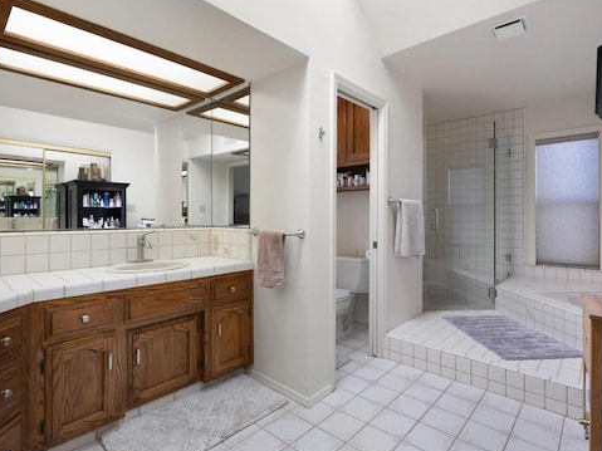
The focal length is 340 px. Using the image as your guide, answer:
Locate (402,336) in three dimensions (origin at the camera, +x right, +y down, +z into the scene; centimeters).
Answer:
(80, 86, 263)

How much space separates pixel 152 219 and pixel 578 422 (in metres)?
2.87

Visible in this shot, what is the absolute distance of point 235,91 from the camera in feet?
8.20

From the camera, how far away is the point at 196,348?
83.6 inches

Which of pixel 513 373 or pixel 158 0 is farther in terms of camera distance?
pixel 513 373

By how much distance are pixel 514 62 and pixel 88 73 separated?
2968 millimetres

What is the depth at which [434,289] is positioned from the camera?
11.1 feet

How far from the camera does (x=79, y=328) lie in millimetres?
1650

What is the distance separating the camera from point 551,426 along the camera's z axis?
1.80 m

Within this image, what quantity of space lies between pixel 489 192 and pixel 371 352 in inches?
80.8

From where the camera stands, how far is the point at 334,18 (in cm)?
211

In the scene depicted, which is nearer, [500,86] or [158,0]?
[158,0]

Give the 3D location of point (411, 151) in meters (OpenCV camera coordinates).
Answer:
(0.97, -0.65, 2.89)

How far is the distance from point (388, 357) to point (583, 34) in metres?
2.60

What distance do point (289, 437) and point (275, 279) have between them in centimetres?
83

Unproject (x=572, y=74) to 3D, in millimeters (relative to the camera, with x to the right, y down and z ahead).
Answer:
(2254, -1252, 2666)

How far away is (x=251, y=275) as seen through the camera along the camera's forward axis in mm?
2346

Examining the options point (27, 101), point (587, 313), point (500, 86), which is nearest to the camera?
point (587, 313)

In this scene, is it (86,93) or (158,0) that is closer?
(158,0)

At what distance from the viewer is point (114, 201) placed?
225cm

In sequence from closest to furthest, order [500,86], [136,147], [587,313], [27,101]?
1. [587,313]
2. [27,101]
3. [136,147]
4. [500,86]

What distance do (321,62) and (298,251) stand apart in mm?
1171

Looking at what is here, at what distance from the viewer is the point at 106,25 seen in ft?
5.41
